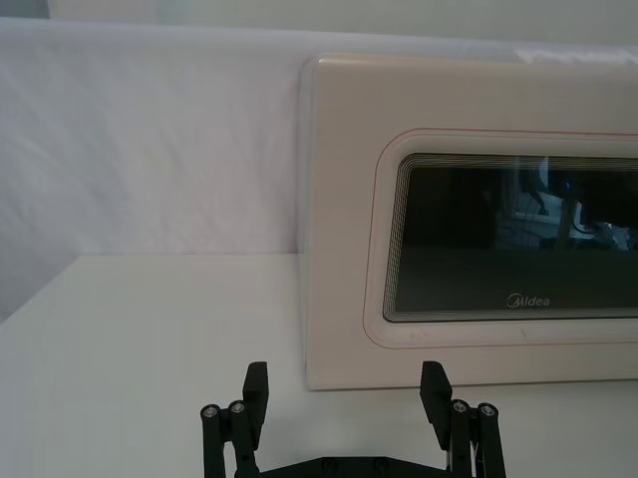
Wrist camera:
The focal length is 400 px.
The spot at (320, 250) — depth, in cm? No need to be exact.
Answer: 26 cm
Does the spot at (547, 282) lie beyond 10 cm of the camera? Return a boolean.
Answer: true
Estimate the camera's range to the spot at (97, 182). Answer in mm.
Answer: 515 mm
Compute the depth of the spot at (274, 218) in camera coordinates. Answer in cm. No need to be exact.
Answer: 57 cm
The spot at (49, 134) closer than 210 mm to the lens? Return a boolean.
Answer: false
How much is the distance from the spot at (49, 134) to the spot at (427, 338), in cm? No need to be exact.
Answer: 50 cm
